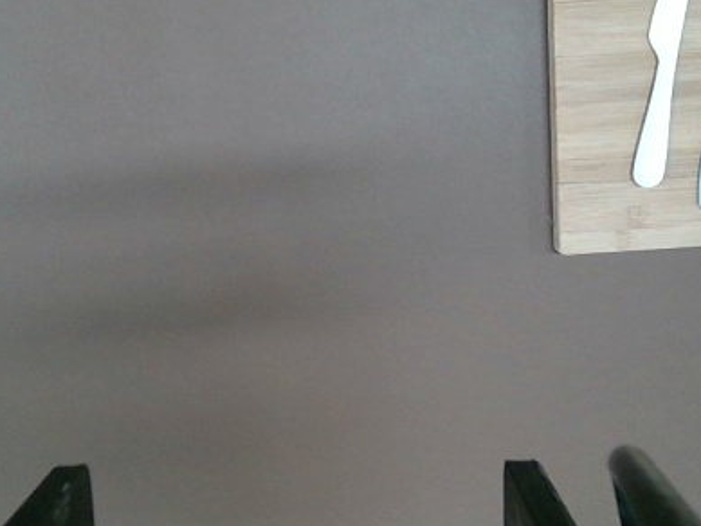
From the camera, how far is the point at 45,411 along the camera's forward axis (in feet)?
1.909

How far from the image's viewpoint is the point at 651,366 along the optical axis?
0.563 m

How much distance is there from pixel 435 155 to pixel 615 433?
271mm

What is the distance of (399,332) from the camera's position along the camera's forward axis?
56.0 centimetres

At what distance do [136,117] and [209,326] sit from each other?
0.174 meters

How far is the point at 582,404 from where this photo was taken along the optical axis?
57.2 centimetres

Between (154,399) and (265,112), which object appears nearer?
(265,112)

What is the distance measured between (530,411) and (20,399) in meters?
0.419

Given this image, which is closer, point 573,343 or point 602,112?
point 602,112

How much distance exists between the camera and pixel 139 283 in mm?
555

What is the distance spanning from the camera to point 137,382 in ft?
1.884

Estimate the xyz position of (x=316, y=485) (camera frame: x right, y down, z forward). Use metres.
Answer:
(-0.029, 0.185, 0.592)

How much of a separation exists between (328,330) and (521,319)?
15.3 centimetres

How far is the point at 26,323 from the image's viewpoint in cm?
56.5

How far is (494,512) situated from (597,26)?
396mm

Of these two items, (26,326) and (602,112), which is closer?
(602,112)

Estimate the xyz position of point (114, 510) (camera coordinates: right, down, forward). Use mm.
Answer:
(-201, 210, 602)

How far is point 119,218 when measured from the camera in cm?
54.3

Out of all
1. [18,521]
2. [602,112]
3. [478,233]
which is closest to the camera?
[18,521]

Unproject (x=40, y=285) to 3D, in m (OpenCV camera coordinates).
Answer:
(-0.248, 0.018, 0.557)

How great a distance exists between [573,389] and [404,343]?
142 mm

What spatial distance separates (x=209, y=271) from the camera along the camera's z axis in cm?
55.1

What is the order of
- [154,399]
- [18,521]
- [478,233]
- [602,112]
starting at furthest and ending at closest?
[154,399] → [478,233] → [602,112] → [18,521]
